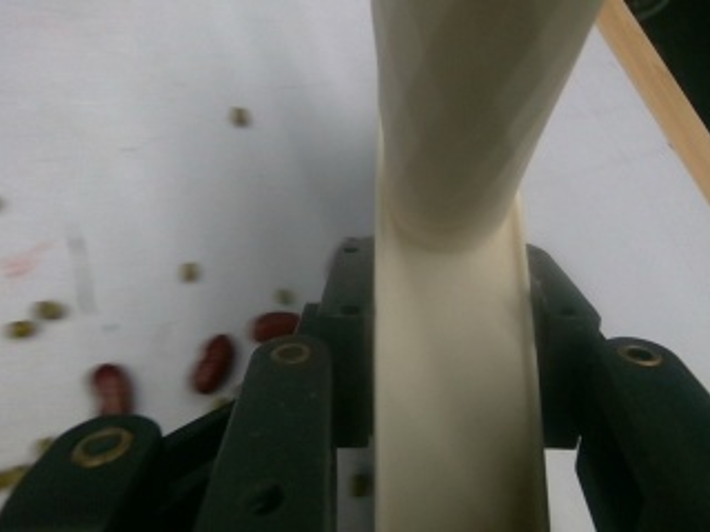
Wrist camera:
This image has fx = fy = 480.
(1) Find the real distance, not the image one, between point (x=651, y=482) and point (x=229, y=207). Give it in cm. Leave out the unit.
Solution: 12.6
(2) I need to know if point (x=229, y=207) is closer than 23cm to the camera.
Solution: yep
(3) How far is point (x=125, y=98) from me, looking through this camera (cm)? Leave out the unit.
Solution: 14.9
